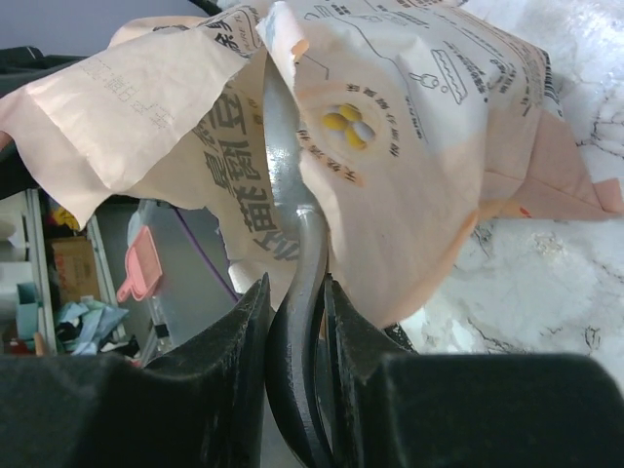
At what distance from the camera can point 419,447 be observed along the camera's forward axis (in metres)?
0.031

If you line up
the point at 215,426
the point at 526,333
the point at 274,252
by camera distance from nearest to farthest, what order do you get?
the point at 215,426, the point at 274,252, the point at 526,333

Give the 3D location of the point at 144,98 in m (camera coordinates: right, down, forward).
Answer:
(-0.060, -0.048, 0.134)

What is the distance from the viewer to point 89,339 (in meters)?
1.890

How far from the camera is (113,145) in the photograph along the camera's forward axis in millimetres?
128

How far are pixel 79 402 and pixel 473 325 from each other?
300mm

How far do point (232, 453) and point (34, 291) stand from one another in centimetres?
241.3

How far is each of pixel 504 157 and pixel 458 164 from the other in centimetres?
4.6

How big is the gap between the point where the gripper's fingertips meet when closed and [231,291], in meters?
0.461

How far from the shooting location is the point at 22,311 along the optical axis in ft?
6.269

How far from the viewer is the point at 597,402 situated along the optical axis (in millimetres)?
31

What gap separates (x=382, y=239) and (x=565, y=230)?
6.41 inches

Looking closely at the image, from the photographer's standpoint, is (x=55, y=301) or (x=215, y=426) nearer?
(x=215, y=426)

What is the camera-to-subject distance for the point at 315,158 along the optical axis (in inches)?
5.67

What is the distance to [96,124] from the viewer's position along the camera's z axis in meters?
0.132

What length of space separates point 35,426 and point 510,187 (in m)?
0.217

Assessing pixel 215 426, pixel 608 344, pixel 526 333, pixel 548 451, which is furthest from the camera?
pixel 526 333

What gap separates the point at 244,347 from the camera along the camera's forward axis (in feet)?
0.295

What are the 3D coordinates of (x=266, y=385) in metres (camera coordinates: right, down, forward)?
(-0.014, 0.045, 0.114)

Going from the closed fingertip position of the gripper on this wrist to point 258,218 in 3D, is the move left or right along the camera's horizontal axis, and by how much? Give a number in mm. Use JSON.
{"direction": "left", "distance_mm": 20}

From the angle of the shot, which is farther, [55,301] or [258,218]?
[55,301]

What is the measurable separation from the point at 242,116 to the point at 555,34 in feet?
0.689

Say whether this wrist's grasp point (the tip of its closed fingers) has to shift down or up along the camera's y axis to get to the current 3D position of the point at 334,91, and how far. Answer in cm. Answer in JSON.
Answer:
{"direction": "up", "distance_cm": 7.5}

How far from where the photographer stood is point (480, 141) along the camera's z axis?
0.158 meters

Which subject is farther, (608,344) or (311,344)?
(608,344)

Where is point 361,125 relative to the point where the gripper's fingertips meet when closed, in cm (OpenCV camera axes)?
(2.4, -6.3, 0.0)

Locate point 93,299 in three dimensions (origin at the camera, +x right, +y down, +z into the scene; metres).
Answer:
(-1.210, 0.348, 2.073)
